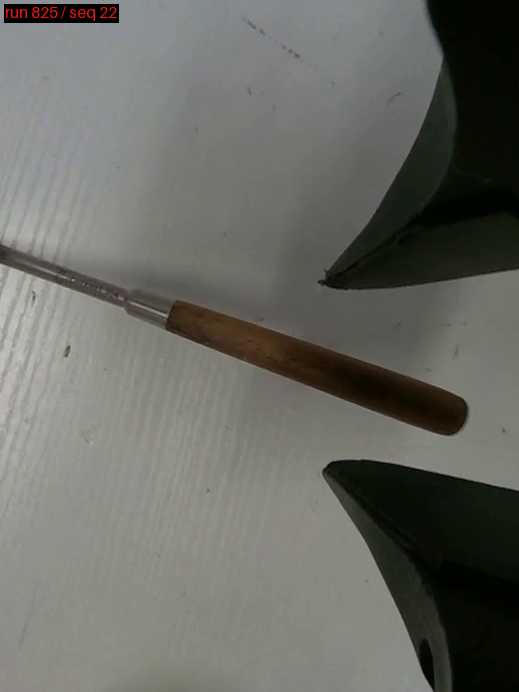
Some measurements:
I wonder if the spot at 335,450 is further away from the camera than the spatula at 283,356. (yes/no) yes
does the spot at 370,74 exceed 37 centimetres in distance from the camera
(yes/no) no
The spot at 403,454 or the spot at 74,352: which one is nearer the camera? the spot at 74,352
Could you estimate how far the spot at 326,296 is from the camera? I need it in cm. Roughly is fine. about 22 centimetres
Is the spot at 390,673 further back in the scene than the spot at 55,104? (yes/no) yes
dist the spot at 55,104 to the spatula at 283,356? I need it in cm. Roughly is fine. about 12 centimetres
